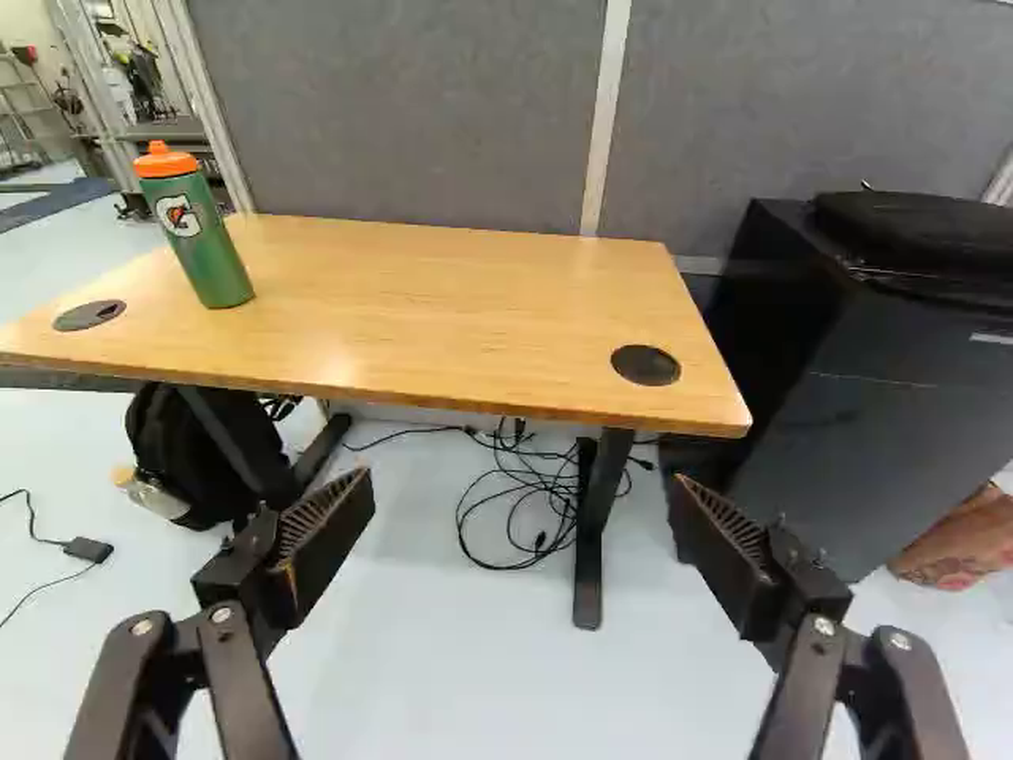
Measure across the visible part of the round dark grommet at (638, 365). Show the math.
Actual size ≈ 9.1 cm
Edge pixels: (613, 365), (678, 365)
Size in pixels = 678 - 613 = 65 px
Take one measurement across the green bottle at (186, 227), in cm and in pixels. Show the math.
Actual size ≈ 7.2 cm
Edge pixels: (169, 235), (217, 213)
Size in pixels = √((217 - 169)² + (235 - 213)²) = 53 px
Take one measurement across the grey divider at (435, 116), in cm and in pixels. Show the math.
Actual size ≈ 81.7 cm
Edge pixels: (225, 116), (591, 116)
Size in pixels = 591 - 225 = 366 px
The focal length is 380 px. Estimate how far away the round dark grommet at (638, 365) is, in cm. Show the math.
Distance = focal length × actual size / size in pixels = 380 × 9.1 / 65 = 53.2 cm
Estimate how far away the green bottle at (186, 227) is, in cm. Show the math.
Distance = focal length × actual size / size in pixels = 380 × 7.2 / 53 = 51.6 cm
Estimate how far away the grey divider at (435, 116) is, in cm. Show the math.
Distance = focal length × actual size / size in pixels = 380 × 81.7 / 366 = 84.8 cm
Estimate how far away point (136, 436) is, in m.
0.875
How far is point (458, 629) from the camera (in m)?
0.866
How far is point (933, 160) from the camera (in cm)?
75.1
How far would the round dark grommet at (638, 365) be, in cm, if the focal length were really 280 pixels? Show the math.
Distance = focal length × actual size / size in pixels = 280 × 9.1 / 65 = 39.2 cm
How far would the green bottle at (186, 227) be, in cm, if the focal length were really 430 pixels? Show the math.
Distance = focal length × actual size / size in pixels = 430 × 7.2 / 53 = 58.4 cm
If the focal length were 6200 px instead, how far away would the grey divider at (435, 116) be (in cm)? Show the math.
Distance = focal length × actual size / size in pixels = 6200 × 81.7 / 366 = 1384.0 cm
